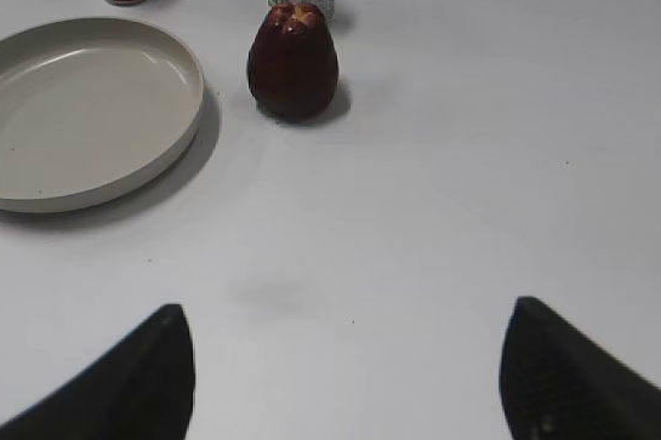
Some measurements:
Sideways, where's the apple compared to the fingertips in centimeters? left by 3.6
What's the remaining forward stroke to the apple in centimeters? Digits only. 35.6
